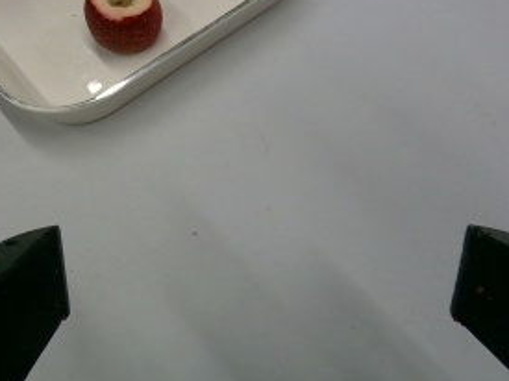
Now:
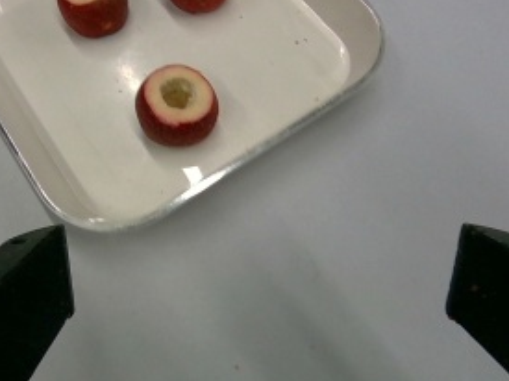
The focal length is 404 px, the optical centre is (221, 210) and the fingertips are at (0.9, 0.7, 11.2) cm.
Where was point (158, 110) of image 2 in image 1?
[102, 8]
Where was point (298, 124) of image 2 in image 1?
[233, 9]
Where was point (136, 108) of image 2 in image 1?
[84, 12]
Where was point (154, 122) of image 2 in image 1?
[100, 21]
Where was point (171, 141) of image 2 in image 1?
[120, 44]
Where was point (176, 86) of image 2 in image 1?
out of view
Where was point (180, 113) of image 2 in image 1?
[123, 9]
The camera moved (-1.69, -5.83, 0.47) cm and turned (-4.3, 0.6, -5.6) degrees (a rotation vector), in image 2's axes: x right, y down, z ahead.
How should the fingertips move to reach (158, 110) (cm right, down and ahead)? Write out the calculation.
Same point in image 1: (102, 8)
Lens distortion: small
Without the rotation = (102, 8) rotated by (4.3, -0.6, 5.6) degrees = (115, -44)
Parallax in y = -44 - 110 = -154 px
Pixels from centre = -44 - 210 = -254 px
Depth = (focal length * move down - pixels from centre * move ahead) / parallax = (404 * (-5.83) - (-254) * 0.47) / (-154) = (-2355.32 - (-119.38)) / (-154) = -2235.94 / (-154) = 14.5 cm
Right of the camera = (x - centre x) * depth / focal length = (158 - 221) * 14.5 / 404 = -2.3 cm
Down from the camera = (y - centre y) * depth / focal length = (110 - 210) * 14.5 / 404 = -3.6 cm
From the fingertips = (right, down, depth) - fingertips = (-2.3, -3.6, 14.5) - (0.9, 0.7, 11.2) = (-3.2, -4.3, 3.3) cm
Between the fingers? no
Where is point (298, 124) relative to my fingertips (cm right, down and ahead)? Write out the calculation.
Same point in image 1: (233, 9)
Lens distortion: small
Without the rotation = (233, 9) rotated by (4.3, -0.6, 5.6) degrees = (251, -28)
Parallax in y = -28 - 124 = -152 px
Pixels from centre = -28 - 210 = -238 px
Depth = (focal length * move down - pixels from centre * move ahead) / parallax = (404 * (-5.83) - (-238) * 0.47) / (-152) = (-2355.32 - (-111.86)) / (-152) = -2243.46 / (-152) = 14.8 cm
Right of the camera = (x - centre x) * depth / focal length = (298 - 221) * 14.8 / 404 = 2.8 cm
Down from the camera = (y - centre y) * depth / focal length = (124 - 210) * 14.8 / 404 = -3.2 cm
From the fingertips = (right, down, depth) - fingertips = (2.8, -3.2, 14.8) - (0.9, 0.7, 11.2) = (1.9, -3.9, 3.6) cm
Between the fingers? no
